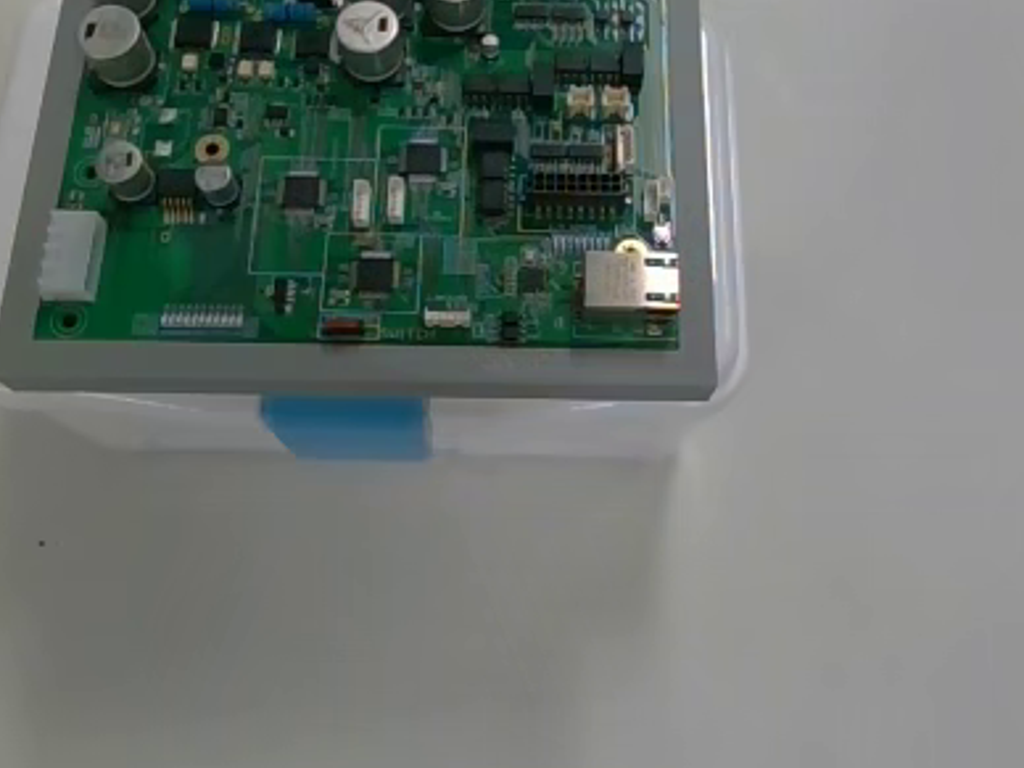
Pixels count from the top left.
Q: Going by the photo, to move the board at (539, 167) to where the small white connector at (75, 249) is, would you go right or left?
A: left
Q: Is the width of the small white connector under 2.7 cm? Answer yes or no.
A: yes
